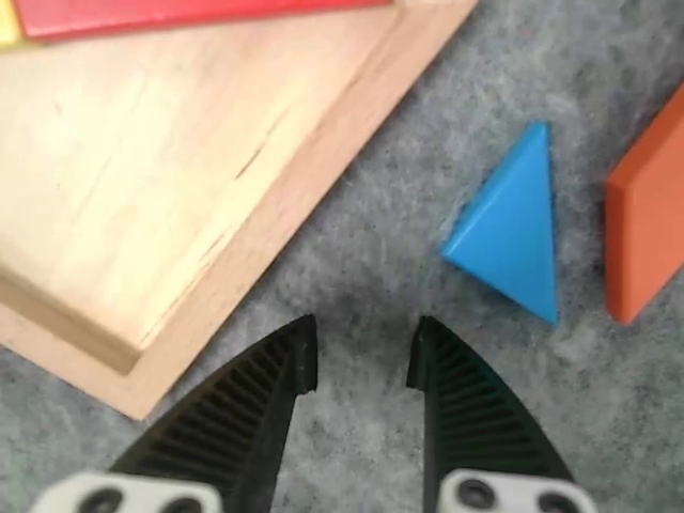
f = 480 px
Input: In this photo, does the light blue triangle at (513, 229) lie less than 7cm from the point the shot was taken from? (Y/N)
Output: N.
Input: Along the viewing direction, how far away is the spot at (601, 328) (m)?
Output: Roughly 0.125m from the viewpoint.
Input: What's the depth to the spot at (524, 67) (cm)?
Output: Approximately 10.2cm.
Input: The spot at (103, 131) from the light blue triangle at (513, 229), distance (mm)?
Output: The distance is about 90mm.
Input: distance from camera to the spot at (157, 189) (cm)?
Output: Roughly 10.6cm.
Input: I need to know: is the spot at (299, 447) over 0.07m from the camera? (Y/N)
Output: Y.
